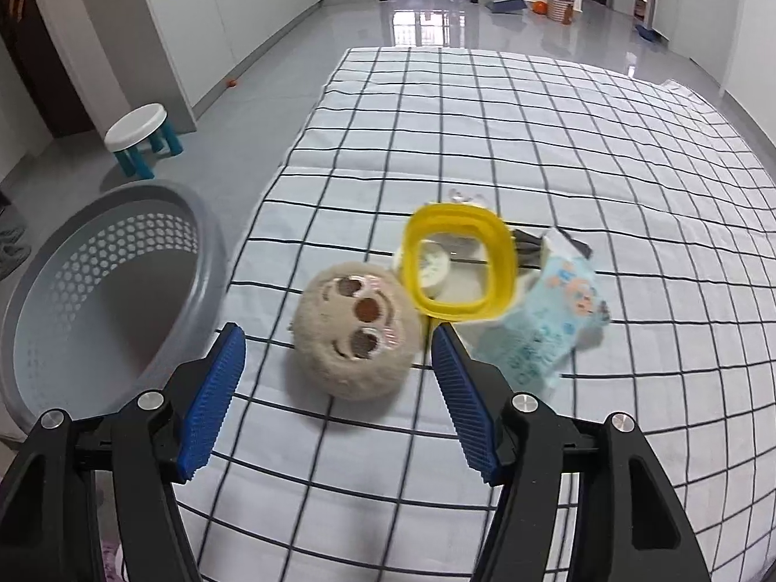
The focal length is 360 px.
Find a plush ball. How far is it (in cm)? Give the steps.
Position in the image: (357, 328)
Edge pixels: (301, 363), (410, 301)
Size in the image = sqrt((410 - 301)^2 + (363 - 301)^2) = 125 px
Real size: about 6.4 cm
Distance = focal length * real size / size in the image = 360 * 6.4 / 125 = 18.4 cm
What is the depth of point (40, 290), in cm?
28.8
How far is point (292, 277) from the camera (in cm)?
24.2
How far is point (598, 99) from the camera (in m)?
0.348
